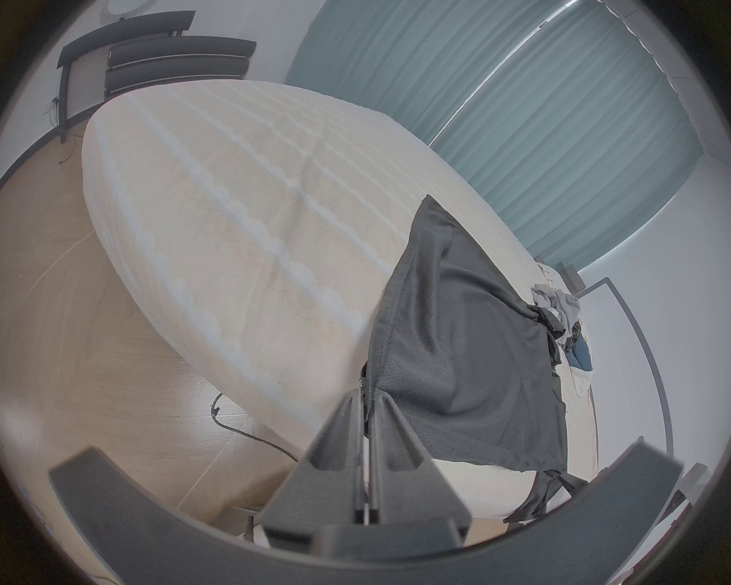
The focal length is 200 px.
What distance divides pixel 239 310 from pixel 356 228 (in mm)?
142

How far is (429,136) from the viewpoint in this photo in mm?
1250

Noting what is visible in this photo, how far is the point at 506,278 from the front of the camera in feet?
1.31

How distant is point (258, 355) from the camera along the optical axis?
11.0 cm

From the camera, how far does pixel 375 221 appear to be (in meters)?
0.23

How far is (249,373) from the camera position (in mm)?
106

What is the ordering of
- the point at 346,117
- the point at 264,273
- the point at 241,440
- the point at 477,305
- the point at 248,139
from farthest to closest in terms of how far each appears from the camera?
the point at 346,117 → the point at 241,440 → the point at 477,305 → the point at 248,139 → the point at 264,273

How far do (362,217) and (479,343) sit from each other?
0.21 meters

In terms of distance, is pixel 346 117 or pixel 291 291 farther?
pixel 346 117

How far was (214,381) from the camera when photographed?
0.11m

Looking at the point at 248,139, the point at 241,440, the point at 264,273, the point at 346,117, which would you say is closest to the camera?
the point at 264,273

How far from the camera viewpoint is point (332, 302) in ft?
0.49

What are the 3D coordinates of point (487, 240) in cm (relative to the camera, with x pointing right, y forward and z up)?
(36.0, 50.7, 15.0)

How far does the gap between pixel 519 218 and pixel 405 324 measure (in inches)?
70.16

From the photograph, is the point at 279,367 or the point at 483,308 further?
the point at 483,308

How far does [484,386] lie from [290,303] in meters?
0.21

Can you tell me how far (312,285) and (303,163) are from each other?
0.597 feet

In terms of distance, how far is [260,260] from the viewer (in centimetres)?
13.4

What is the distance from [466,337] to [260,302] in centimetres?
20.8

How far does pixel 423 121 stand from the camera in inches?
46.97

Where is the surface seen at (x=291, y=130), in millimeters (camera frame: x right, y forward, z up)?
(-121, 257, 267)

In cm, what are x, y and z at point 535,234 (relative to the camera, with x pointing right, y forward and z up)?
(142.7, 128.5, 48.4)

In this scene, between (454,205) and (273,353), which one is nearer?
(273,353)
